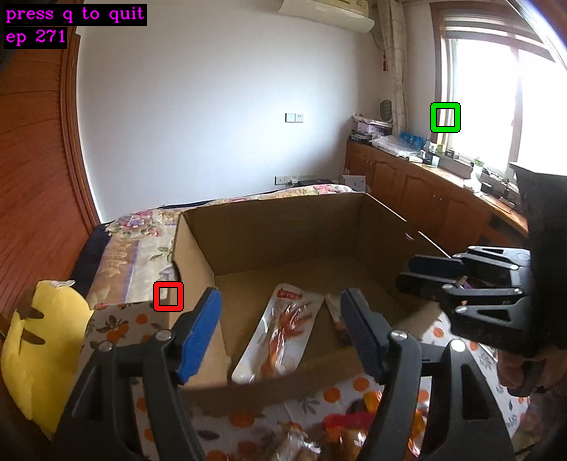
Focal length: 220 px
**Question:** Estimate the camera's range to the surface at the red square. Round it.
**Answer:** About 6 in.

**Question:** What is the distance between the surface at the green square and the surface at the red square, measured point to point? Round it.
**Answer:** roughly 86 in

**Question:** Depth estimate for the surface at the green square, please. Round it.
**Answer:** Close to 51 in.

